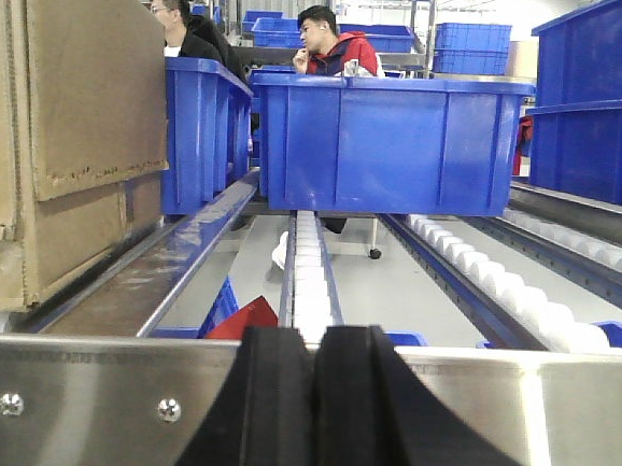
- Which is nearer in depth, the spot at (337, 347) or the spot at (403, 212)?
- the spot at (337, 347)
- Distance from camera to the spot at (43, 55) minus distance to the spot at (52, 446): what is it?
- 0.081 m
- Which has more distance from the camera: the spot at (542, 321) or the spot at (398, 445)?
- the spot at (542, 321)
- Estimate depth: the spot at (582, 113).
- 0.838 m
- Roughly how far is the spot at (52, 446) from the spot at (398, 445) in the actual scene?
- 0.179 m
